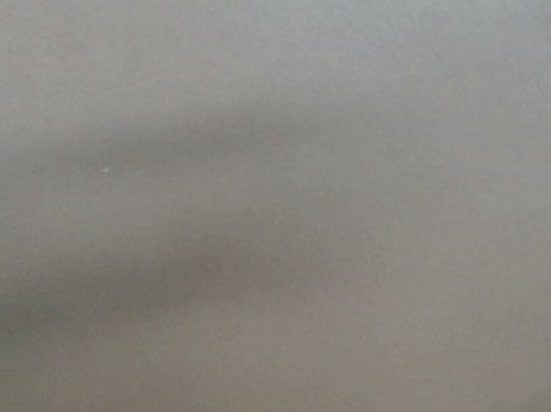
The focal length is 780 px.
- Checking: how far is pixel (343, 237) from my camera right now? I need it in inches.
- 21.8 inches, roughly.
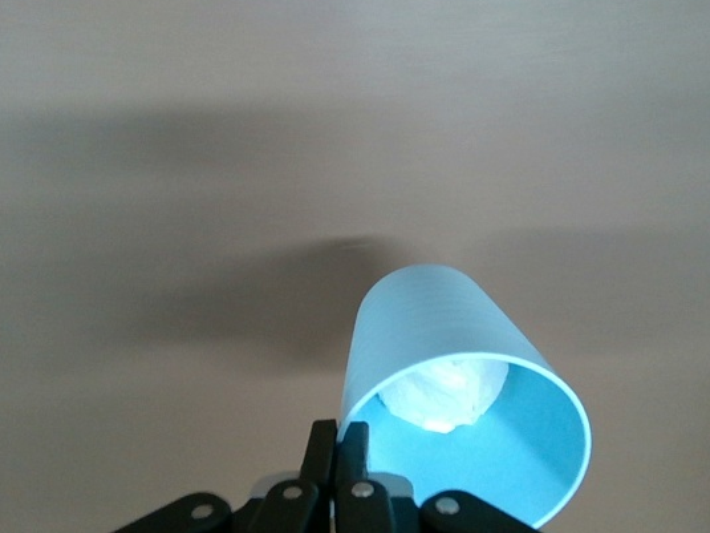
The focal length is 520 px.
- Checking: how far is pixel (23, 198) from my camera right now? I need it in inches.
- 10.7 inches, roughly.
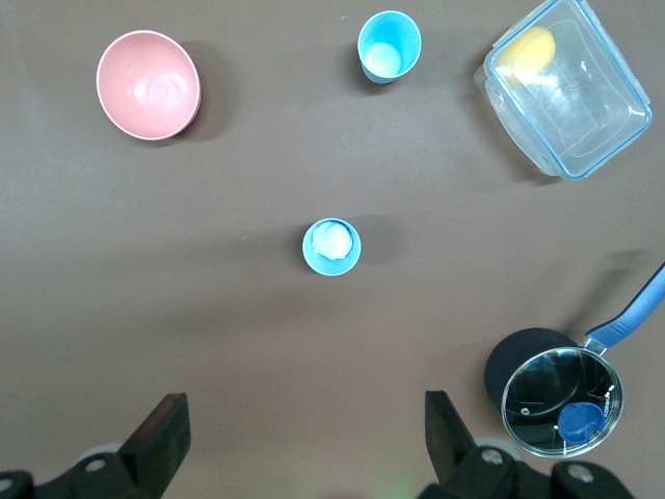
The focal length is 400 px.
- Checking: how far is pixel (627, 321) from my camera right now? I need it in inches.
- 21.1 inches, roughly.
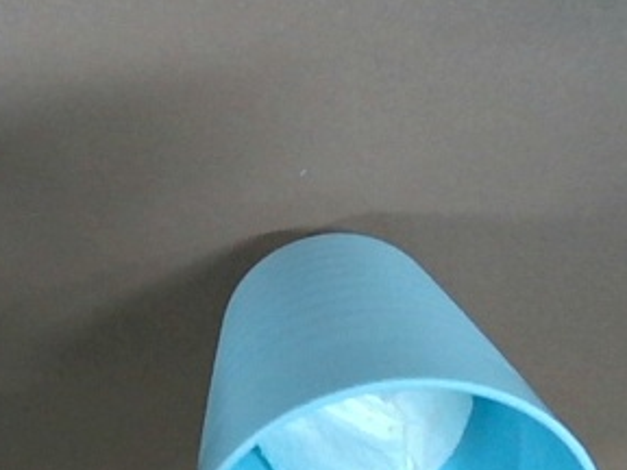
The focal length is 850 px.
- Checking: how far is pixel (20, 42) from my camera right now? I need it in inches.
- 8.2 inches, roughly.
